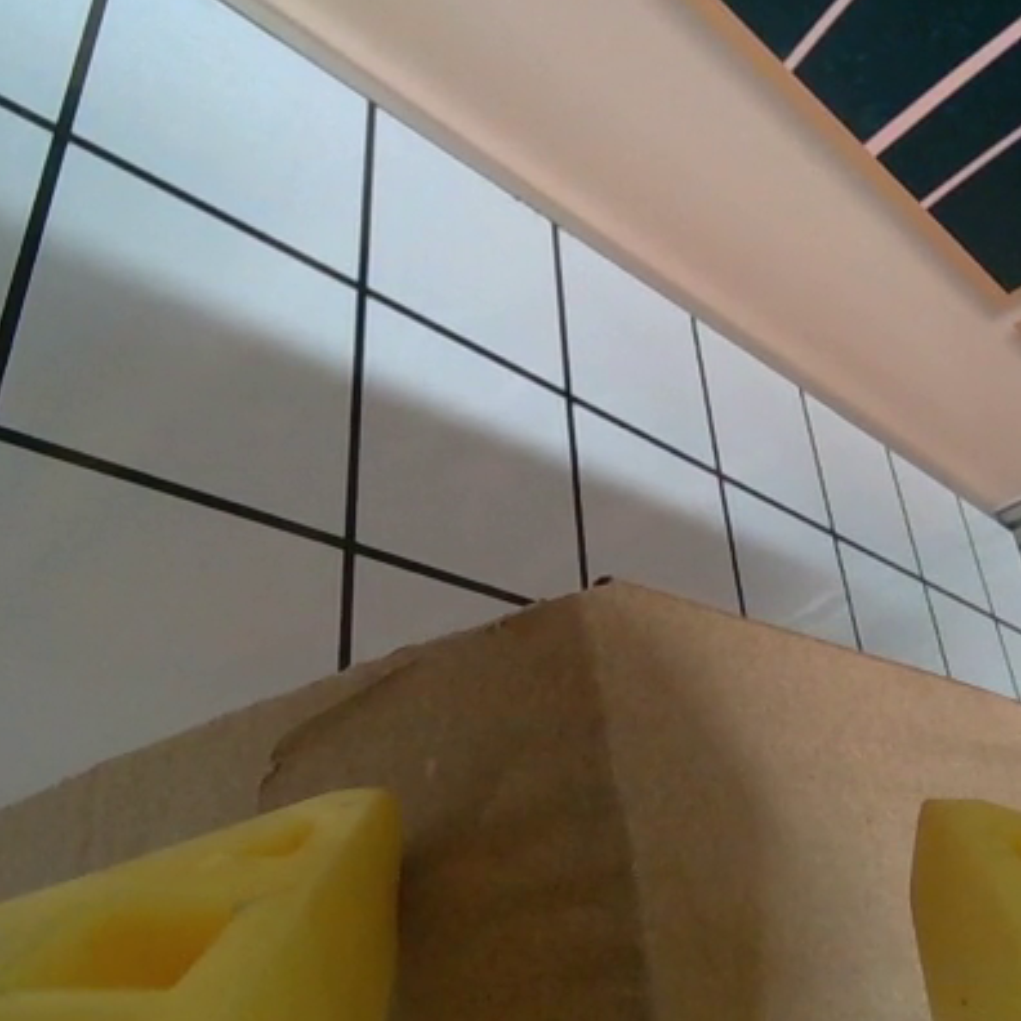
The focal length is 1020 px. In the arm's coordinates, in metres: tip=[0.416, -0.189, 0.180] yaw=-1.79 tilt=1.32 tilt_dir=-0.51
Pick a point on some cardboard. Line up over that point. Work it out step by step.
Cardboard: pixel (658, 792)
Spot straight below the gripper: (604, 865)
Gap right in the image ≈ 0.006 m
Gap up in the image ≈ 0.009 m
Image right, in the arm's axes = (cos(yaw), sin(yaw)) = (cos(-1.79), sin(-1.79)) = (-0.217, -0.976)
Image up, in the arm's axes = (-sin(yaw), cos(yaw)) = (0.976, -0.217)
Move = gap right × image right + gap up × image up = 0.006 × (-0.217, -0.976) + 0.009 × (0.976, -0.217) = (0.007, -0.008) m
Target = tip + move = (0.416, -0.189) + (0.007, -0.008) = (0.423, -0.197) m
Length of the move = √(0.007² + (-0.008)²) = 0.011 m
Lined up to begin with (within 0.02 m)? 0.011 < 0.02, so yes
